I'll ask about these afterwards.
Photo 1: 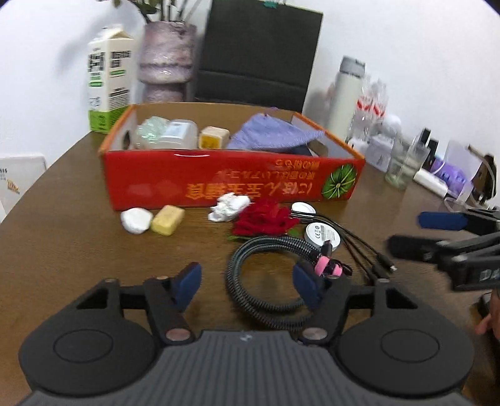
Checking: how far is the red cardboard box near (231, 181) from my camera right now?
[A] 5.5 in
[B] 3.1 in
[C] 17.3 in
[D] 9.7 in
D
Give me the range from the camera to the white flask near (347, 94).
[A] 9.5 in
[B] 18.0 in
B
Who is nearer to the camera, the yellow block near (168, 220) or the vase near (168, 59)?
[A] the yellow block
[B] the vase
A
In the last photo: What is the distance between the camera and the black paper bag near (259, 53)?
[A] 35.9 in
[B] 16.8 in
B
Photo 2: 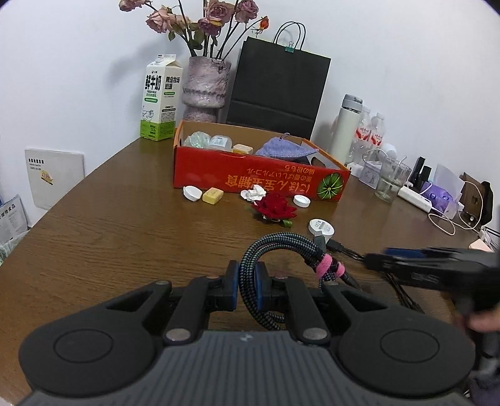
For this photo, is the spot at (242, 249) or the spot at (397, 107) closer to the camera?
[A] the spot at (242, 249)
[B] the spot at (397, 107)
A
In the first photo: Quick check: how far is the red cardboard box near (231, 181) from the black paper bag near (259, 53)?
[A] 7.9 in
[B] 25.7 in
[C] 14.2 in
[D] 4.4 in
C
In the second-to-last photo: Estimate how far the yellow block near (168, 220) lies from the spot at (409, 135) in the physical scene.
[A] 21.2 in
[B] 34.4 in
B
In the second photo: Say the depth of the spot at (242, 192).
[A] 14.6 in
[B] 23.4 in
A
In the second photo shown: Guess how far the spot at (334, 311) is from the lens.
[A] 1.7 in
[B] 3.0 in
B
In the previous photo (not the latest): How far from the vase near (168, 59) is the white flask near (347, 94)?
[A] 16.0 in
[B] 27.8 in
A
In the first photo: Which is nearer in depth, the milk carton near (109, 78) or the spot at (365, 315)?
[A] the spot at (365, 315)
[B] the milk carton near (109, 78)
A
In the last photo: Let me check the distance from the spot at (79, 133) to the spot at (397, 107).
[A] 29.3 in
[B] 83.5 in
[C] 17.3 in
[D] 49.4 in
D
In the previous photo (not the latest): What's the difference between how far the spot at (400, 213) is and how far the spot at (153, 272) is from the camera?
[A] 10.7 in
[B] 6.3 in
B
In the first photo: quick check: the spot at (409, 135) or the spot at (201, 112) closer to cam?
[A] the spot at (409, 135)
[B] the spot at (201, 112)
B
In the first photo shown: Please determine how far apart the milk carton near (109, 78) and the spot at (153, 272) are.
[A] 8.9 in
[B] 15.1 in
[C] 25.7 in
B
